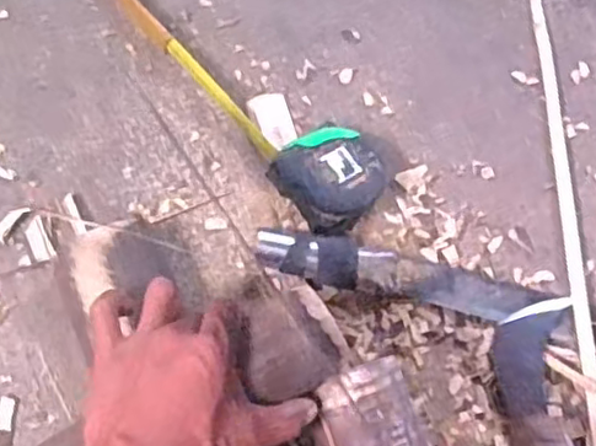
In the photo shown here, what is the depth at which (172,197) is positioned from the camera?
0.616 meters

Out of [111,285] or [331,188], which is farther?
[331,188]

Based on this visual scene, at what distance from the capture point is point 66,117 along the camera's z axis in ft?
2.054

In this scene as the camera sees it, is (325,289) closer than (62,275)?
No

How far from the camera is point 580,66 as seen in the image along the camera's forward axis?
2.293 ft

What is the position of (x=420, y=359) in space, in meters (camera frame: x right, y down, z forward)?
(0.095, 0.105, 0.602)

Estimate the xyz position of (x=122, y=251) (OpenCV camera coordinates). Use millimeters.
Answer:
(-127, 20, 546)

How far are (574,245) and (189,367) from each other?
34.4 centimetres

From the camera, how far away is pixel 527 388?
1.937 feet

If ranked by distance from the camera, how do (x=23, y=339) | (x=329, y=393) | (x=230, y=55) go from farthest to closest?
(x=230, y=55), (x=23, y=339), (x=329, y=393)

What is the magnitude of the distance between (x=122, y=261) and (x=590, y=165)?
40.8 cm

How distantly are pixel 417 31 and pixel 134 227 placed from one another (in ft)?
1.057

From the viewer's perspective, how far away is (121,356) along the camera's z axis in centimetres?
47.5

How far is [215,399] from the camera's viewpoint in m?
0.455

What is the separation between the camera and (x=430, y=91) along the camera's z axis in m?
0.677

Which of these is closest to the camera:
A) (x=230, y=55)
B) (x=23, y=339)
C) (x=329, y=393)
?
(x=329, y=393)

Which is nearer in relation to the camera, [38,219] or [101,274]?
[101,274]

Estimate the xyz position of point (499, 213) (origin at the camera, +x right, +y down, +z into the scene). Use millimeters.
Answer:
(170, -9, 647)

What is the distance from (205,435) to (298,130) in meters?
0.290

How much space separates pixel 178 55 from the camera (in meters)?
0.633

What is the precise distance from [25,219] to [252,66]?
0.756 feet

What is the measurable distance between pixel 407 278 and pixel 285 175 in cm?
12.6

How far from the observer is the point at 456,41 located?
2.278ft
